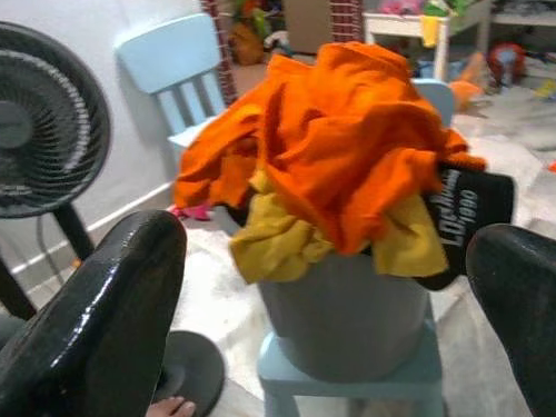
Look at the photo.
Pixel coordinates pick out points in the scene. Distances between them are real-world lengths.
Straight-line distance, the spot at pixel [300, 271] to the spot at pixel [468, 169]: 25 cm.
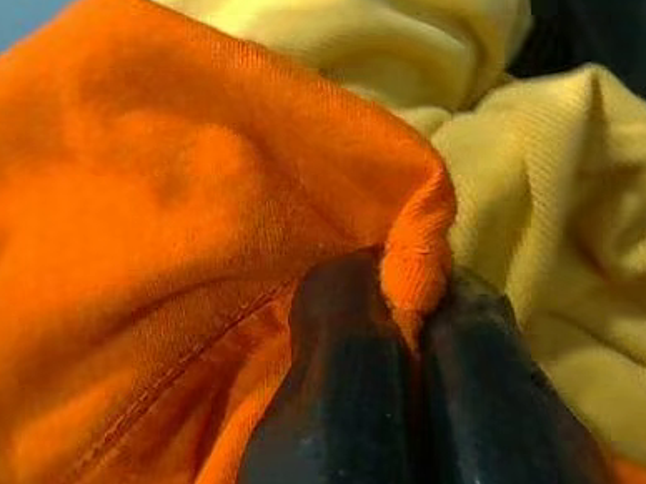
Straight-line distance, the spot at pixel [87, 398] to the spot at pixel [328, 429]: 6 cm.
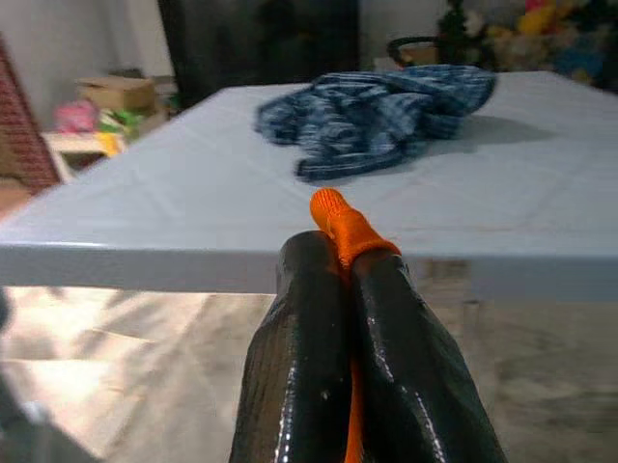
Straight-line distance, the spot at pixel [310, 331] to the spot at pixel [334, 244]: 3 cm.
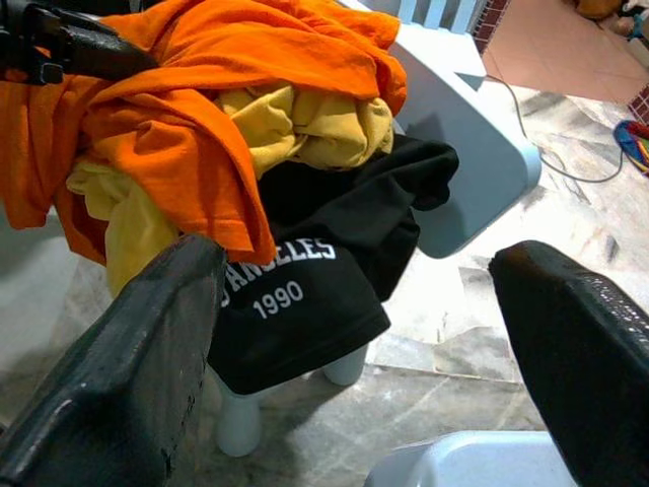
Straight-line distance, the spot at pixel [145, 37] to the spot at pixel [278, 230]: 19 cm.
